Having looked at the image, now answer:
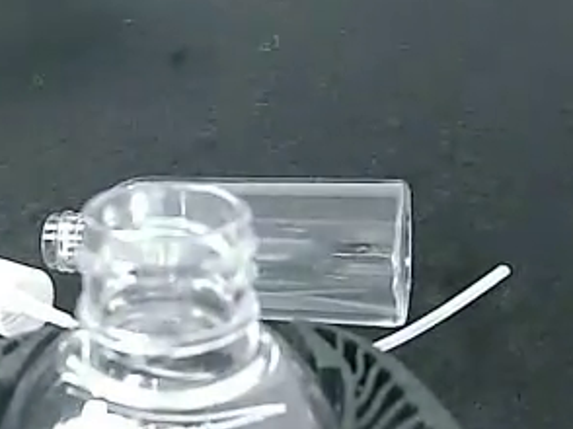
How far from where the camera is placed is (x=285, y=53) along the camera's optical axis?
1.042 feet

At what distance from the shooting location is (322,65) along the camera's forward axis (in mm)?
311

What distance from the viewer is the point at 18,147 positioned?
30.3 cm

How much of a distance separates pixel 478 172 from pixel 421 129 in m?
0.025

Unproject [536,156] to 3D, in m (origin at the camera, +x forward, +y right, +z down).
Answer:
(0.272, 0.074, -0.017)

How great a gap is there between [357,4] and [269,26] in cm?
3.3

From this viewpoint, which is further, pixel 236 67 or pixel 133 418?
pixel 236 67

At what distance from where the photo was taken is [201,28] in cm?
33.3

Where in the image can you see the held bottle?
(168,297)

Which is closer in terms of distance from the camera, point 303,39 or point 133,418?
point 133,418

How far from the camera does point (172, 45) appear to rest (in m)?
0.328

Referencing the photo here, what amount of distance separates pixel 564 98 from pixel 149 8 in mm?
159

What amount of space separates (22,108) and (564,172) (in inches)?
7.32

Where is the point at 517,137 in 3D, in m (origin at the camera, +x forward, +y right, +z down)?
(0.278, 0.070, -0.024)

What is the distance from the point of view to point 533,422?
0.219 m

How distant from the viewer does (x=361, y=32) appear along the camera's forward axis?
0.319 meters

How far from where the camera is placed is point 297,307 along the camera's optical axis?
243 mm
